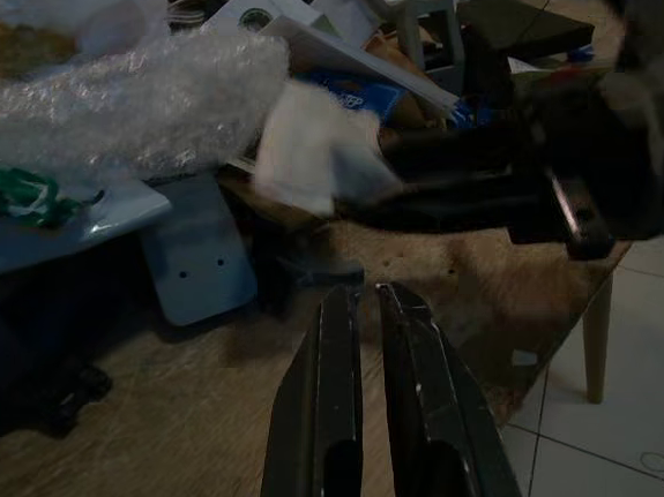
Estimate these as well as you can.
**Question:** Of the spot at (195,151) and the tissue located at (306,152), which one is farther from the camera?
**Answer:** The spot at (195,151)

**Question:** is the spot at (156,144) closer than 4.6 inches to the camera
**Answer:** No

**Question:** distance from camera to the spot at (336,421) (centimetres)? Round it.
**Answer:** ~7 centimetres

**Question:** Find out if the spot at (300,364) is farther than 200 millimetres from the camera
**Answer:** No

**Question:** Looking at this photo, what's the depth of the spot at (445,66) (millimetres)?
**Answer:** ~378 millimetres

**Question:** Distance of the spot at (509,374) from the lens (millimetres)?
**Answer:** ~230 millimetres

